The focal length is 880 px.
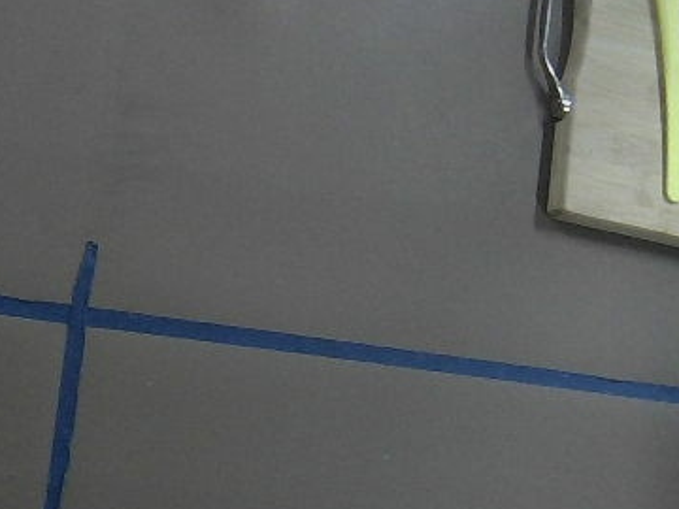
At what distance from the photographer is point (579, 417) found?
0.510m

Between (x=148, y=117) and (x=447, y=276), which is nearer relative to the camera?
(x=148, y=117)

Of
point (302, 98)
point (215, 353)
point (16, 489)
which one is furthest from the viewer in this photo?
point (302, 98)

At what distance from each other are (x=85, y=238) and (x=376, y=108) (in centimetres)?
17.6

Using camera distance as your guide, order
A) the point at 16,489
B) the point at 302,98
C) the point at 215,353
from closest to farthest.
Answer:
the point at 16,489, the point at 215,353, the point at 302,98

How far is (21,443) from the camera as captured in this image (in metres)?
0.411

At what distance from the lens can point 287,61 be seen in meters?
0.485

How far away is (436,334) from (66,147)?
221 millimetres

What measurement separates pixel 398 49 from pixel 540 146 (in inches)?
3.95

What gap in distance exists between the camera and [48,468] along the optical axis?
1.357 feet

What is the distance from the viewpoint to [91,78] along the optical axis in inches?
17.68

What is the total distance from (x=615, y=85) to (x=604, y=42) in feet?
0.086

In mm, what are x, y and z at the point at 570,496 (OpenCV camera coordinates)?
(129, 137, 500)

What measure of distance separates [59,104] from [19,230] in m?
0.068

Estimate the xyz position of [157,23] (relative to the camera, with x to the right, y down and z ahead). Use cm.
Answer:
(-9.6, -12.2, 46.5)

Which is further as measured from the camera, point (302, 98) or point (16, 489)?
point (302, 98)

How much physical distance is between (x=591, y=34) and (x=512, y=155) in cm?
8.5

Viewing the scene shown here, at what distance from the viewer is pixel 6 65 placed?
17.17 inches

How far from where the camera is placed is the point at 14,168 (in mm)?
430

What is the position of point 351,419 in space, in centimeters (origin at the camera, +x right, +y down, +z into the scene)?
(0.7, 8.8, 46.7)

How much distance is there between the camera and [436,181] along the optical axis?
50.3cm

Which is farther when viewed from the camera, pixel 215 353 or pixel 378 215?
pixel 378 215

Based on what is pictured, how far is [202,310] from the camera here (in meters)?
0.450
